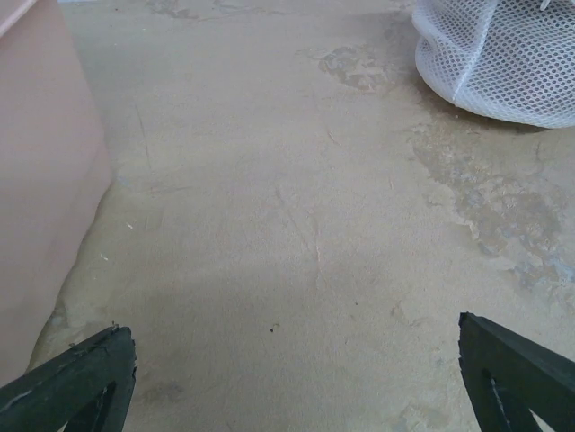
**Question:** Suppose a sheet of paper hides the photo's right half. Would most of the pink bin seen at (55, 168) be hidden?
**Answer:** No

**Question:** If the gripper is at the image centre, which way, right or left, must it move in the image to reach the bag seen at (498, 58)?
**Answer:** Right

**Question:** Suppose the image is cut in two down the middle and only the right piece is saved. Is the part of the bag seen at (498, 58) in the saved piece?
**Answer:** Yes

